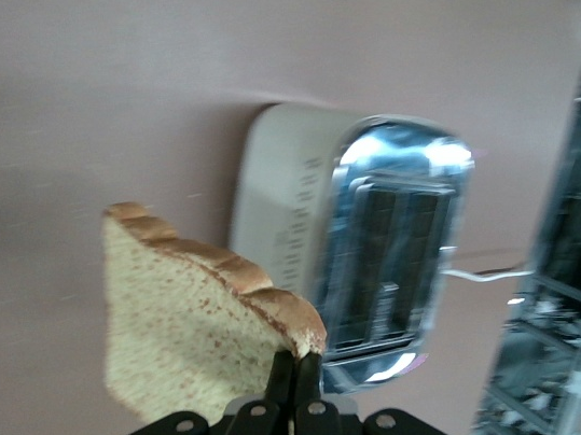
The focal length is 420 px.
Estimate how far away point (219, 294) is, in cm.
16.8
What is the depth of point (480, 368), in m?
0.87
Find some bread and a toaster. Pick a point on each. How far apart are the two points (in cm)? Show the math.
Bread: at (201, 321), depth ~ 17.5 cm
Toaster: at (349, 199), depth ~ 30.9 cm
Difference across the image ~ 9.2 cm
Depth difference = 30.9 - 17.5 = 13.4 cm
Distance = sqrt(difference across the image**2 + depth difference**2) = sqrt(9.2**2 + 13.4**2) = 16.3 cm
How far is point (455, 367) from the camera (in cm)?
81.1
